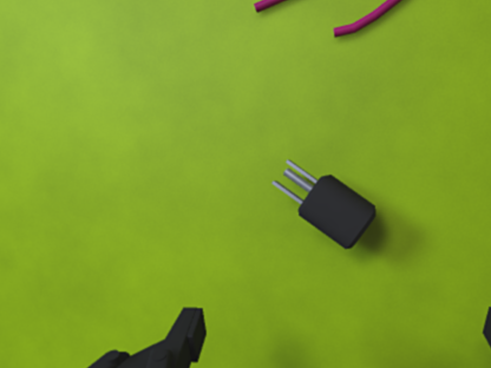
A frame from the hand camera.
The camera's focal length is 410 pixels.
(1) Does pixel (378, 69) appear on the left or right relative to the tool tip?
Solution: right
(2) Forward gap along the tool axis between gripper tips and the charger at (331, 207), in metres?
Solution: about 0.052 m
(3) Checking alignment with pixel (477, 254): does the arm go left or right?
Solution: right
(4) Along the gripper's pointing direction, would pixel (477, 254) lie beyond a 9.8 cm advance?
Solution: no
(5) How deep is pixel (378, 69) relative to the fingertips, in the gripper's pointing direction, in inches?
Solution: about 4.0 in
